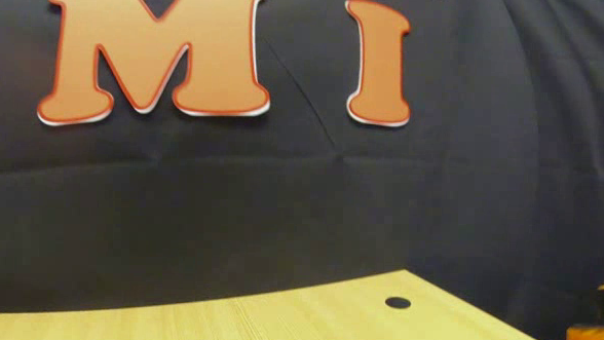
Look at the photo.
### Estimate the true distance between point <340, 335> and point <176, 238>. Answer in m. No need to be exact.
0.34 metres

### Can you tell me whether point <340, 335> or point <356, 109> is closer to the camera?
point <340, 335>

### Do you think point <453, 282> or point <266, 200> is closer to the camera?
point <266, 200>

